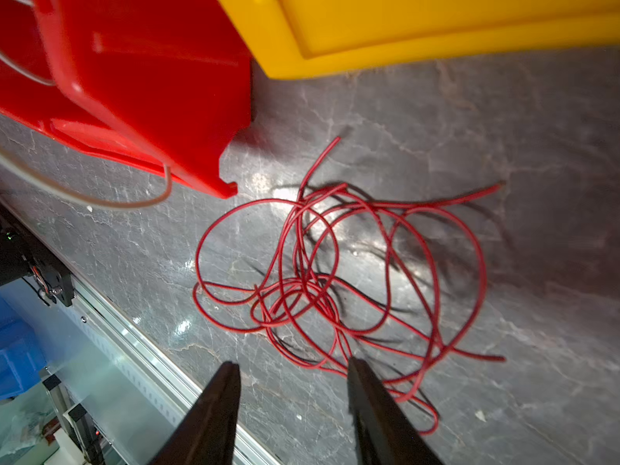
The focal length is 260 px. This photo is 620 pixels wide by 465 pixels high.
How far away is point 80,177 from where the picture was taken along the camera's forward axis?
220 mm

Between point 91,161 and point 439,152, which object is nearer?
point 439,152

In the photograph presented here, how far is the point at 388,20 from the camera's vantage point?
6.1cm

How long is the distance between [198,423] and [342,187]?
94 millimetres

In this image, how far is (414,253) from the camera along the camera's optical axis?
119 mm

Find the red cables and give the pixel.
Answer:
(326, 281)

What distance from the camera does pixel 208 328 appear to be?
0.715ft

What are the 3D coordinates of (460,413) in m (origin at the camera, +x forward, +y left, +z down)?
(0.141, -0.075, 0.085)

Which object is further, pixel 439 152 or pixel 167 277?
pixel 167 277

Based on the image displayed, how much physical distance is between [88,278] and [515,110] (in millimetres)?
409

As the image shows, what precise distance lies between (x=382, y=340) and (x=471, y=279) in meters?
0.054

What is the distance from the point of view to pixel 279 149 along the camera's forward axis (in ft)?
0.415

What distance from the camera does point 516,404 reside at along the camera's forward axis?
4.94 inches

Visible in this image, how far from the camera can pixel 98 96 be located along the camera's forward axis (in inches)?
2.22

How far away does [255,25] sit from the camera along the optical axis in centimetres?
6.6

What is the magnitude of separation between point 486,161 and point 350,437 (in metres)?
0.184

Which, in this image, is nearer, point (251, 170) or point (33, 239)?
point (251, 170)

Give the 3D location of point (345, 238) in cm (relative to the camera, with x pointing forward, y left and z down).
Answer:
(13.0, -1.7, 0.3)
